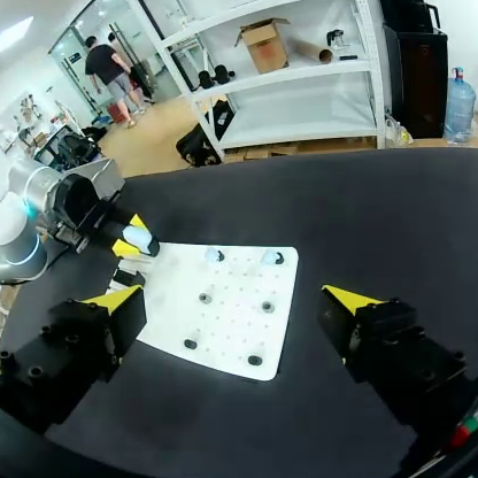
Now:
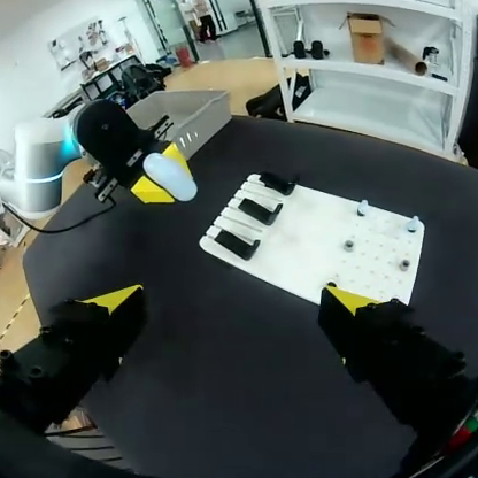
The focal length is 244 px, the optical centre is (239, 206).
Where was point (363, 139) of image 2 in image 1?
[235, 167]
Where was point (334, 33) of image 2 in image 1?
[235, 51]
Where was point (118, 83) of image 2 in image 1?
[58, 156]
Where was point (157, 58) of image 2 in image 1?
[92, 119]
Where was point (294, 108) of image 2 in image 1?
[219, 138]
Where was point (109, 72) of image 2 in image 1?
[48, 147]
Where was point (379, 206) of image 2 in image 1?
[245, 241]
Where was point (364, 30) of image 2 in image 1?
[259, 39]
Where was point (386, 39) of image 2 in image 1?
[289, 39]
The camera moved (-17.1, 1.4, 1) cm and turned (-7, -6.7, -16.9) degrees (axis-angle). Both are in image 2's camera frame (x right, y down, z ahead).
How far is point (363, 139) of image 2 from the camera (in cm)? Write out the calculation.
In image 1: (235, 167)
Lens distortion: too large to triangulate
Depth ≈ 41.9 cm
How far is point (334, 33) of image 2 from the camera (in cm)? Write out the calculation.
In image 1: (235, 51)
Lens distortion: too large to triangulate
Depth ≈ 130.6 cm
